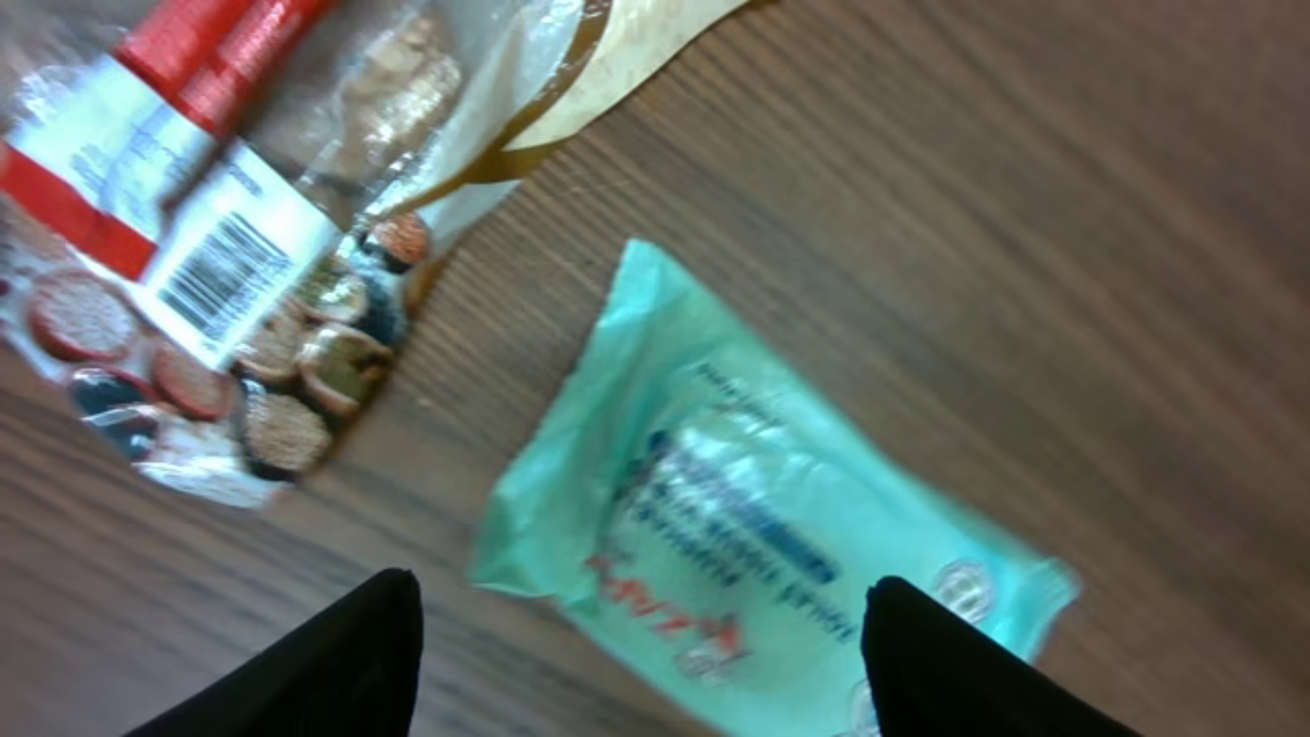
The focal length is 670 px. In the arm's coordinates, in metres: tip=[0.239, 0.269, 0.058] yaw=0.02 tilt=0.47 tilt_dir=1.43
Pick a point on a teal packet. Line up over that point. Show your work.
Teal packet: at (703, 510)
Going straight down, the gripper lands at: (629, 528)
Gap right in the image ≈ 0.016 m
Gap up in the image ≈ 0.005 m
Image right, in the arm's axes = (cos(yaw), sin(yaw)) = (cos(0.02), sin(0.02)) = (1.000, 0.020)
Image up, in the arm's axes = (-sin(yaw), cos(yaw)) = (-0.020, 1.000)
Move = gap right · image right + gap up · image up = 0.016 · (1.000, 0.020) + 0.005 · (-0.020, 1.000) = (0.016, 0.005) m
Target = tip + move = (0.239, 0.269) + (0.016, 0.005) = (0.255, 0.274) m
Length of the move = √(0.016² + 0.005²) = 0.017 m
Already lined up (within 0.02 m)? 0.017 < 0.02, so yes
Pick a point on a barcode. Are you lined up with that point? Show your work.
Barcode: at (230, 273)
Going straight down, the gripper lands at: (629, 528)
Gap right in the image ≈ -0.081 m
Gap up in the image ≈ 0.055 m
Image right, in the arm's axes = (cos(yaw), sin(yaw)) = (cos(0.02), sin(0.02)) = (1.000, 0.020)
Image up, in the arm's axes = (-sin(yaw), cos(yaw)) = (-0.020, 1.000)
Move = gap right · image right + gap up · image up = -0.081 · (1.000, 0.020) + 0.055 · (-0.020, 1.000) = (-0.082, 0.053) m
Target = tip + move = (0.239, 0.269) + (-0.082, 0.053) = (0.157, 0.322) m
Length of the move = √((-0.082)² + 0.053²) = 0.098 m
Lined up (within 0.02 m)? 0.098 ≥ 0.02, so no
